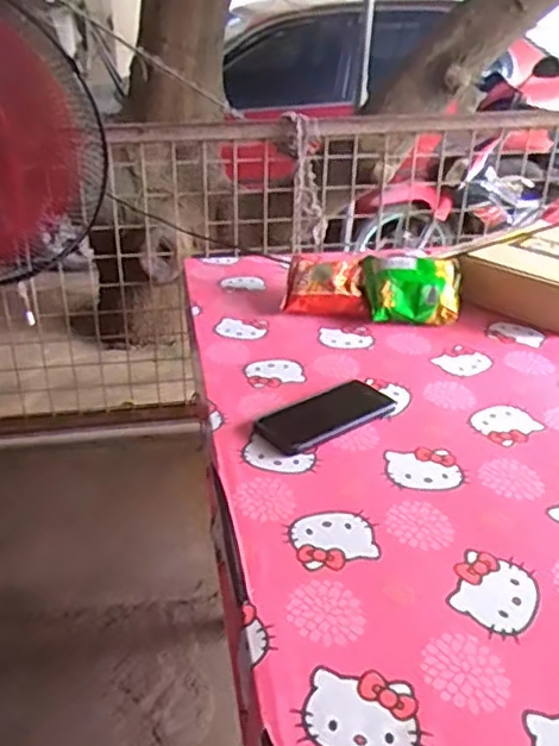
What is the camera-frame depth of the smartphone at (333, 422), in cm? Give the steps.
Opposite edges: (266, 442), (383, 393)
Real size across the line of sight: about 14.8 cm
Apparent size = sqrt((383 - 266)^2 + (442 - 393)^2) = 127 px
Focal length: about 700 px
Distance from the camera = focal length * real size / apparent size = 700 * 14.8 / 127 = 81.6 cm
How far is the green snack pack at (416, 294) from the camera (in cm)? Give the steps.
Opposite edges: (362, 289), (459, 289)
Real size across the line of sight: about 14.7 cm
Apparent size = 459 - 362 = 97 px
Distance from the camera = focal length * real size / apparent size = 700 * 14.7 / 97 = 106.1 cm
